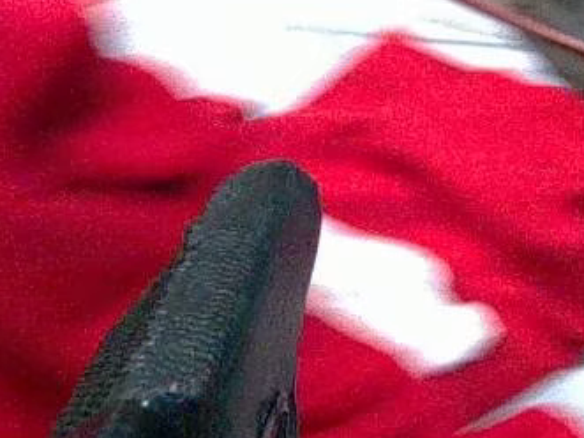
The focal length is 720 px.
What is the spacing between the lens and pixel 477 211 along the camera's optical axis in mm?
225

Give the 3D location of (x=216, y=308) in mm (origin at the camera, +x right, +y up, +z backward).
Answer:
(-7, -8, -67)

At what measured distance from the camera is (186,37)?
0.404m

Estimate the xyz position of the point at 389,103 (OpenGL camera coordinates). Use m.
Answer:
(0.039, 0.047, -0.286)

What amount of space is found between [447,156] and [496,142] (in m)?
0.019

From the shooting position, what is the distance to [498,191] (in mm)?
224

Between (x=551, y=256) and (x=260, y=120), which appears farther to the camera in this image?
(x=260, y=120)

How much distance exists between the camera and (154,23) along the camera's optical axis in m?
0.427

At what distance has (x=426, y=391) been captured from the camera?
7.64 inches

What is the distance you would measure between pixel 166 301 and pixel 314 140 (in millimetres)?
210

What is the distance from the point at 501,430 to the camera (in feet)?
0.631

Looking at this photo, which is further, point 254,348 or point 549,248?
point 549,248

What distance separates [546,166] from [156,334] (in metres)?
0.189

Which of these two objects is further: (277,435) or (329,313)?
(329,313)

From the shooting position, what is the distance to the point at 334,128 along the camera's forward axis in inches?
10.75

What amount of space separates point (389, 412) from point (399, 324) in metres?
0.030

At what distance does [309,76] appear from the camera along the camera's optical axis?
1.128ft

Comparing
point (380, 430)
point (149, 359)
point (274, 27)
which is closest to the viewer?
point (149, 359)

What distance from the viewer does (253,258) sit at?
0.239 ft

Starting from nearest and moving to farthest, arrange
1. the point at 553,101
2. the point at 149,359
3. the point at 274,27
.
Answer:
the point at 149,359 → the point at 553,101 → the point at 274,27

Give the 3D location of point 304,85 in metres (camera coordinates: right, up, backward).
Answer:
(0.006, 0.064, -0.341)

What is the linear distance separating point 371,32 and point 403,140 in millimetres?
114
